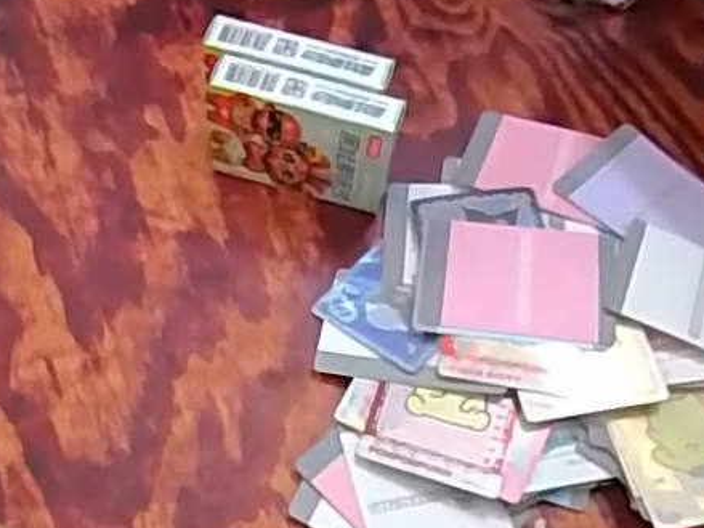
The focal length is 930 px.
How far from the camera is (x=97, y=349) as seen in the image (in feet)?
1.43

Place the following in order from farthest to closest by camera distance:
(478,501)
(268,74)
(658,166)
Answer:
1. (658,166)
2. (268,74)
3. (478,501)

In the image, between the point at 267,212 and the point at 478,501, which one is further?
the point at 267,212

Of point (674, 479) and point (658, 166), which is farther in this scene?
point (658, 166)

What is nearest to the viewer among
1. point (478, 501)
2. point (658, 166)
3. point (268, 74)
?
point (478, 501)

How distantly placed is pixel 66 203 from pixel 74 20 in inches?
5.17

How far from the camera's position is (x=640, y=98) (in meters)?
0.56

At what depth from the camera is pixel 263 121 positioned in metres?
0.46

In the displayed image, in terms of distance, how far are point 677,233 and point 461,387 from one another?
140mm

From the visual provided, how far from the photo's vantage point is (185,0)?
0.56 metres

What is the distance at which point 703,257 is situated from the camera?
1.568 ft

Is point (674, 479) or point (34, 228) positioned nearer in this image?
point (674, 479)

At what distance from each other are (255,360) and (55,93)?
20.0 centimetres

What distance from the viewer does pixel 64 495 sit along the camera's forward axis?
1.295 feet

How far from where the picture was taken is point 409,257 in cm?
47.6

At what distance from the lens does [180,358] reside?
1.439ft

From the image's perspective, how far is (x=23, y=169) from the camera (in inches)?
19.17

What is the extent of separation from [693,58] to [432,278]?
0.776 ft

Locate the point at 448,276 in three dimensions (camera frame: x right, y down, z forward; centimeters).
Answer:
(4.5, 0.7, 46.0)

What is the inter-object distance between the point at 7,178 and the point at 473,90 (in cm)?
26.5

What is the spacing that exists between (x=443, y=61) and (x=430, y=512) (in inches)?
10.81

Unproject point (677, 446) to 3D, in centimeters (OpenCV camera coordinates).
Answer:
(14.0, 8.1, 42.1)

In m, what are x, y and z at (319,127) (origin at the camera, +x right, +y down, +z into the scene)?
(-0.016, -0.064, 0.451)
